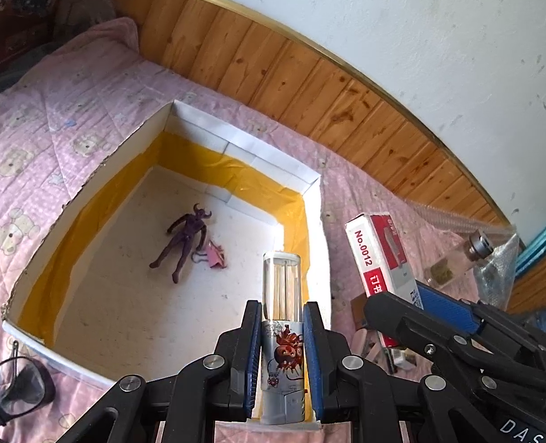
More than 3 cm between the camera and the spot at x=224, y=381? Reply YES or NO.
YES

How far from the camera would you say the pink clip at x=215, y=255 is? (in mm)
about 332 mm

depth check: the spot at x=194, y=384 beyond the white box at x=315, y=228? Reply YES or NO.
NO

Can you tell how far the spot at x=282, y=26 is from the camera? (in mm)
about 527 mm

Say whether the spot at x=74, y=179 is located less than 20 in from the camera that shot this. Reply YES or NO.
YES

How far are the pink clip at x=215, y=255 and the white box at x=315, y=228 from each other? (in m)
about 0.124 m

